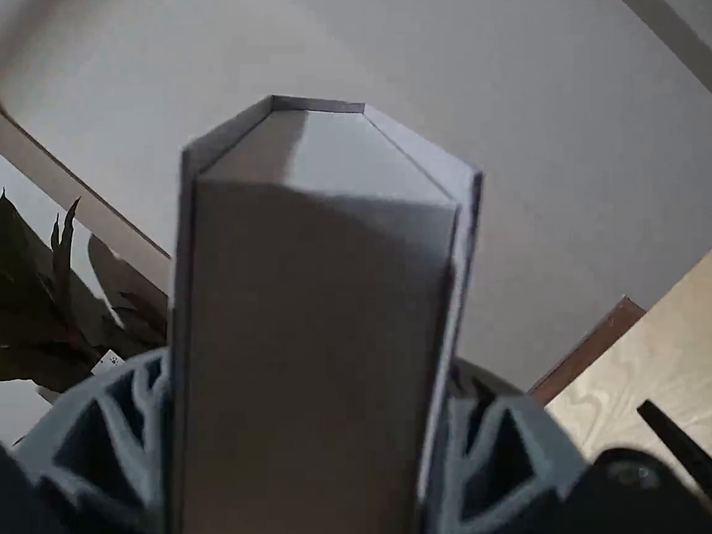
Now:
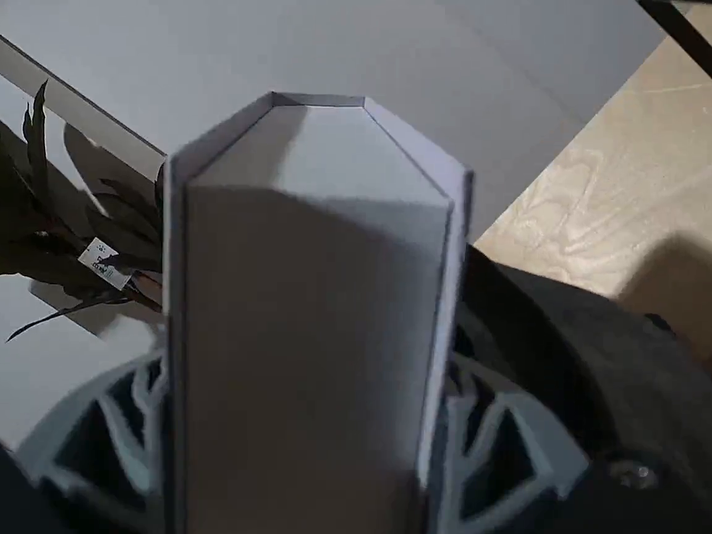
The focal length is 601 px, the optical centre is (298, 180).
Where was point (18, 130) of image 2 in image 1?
[47, 239]
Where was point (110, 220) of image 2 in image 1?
[124, 331]
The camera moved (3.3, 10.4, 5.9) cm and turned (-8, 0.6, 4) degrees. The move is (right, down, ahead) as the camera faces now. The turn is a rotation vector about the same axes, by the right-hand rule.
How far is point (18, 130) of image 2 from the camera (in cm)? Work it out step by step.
In image 1: (47, 239)
Lens distortion: small
With the camera's turn undone = (47, 239) rotated by (8, -0.6, -4) degrees = (43, 173)
Disparity in y = 173 - 130 = 43 px
Pixels from centre = 173 - 180 = -7 px
Depth = (focal length * move down - pixels from centre * move ahead) / disparity = (601 * 10.4 - (-7) * 5.9) / 43 = (6250.4 - (-41.3)) / 43 = 6291.7 / 43 = 146.3 cm
